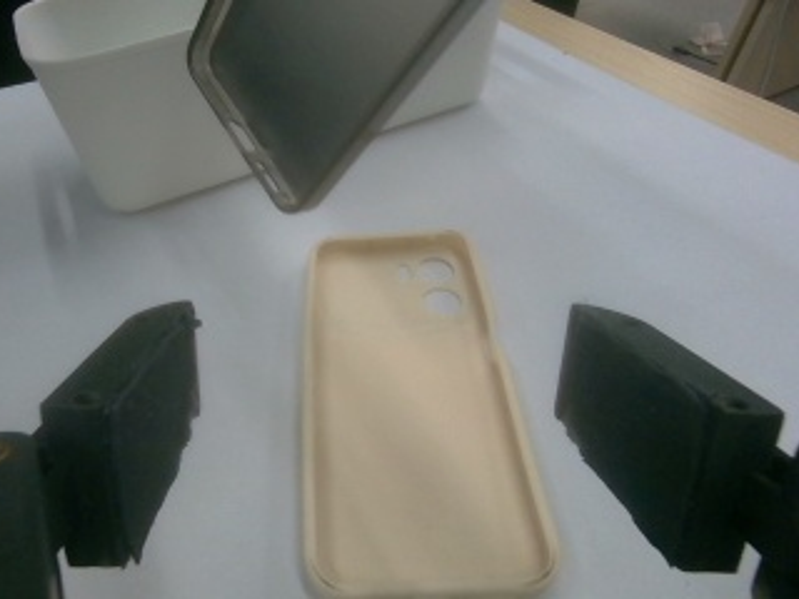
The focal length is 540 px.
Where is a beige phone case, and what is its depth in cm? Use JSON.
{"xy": [428, 517], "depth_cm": 18.8}
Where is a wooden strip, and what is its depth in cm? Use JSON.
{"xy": [795, 136], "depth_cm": 36.8}
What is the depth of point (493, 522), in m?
0.185
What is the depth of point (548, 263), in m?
0.269
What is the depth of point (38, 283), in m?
0.282
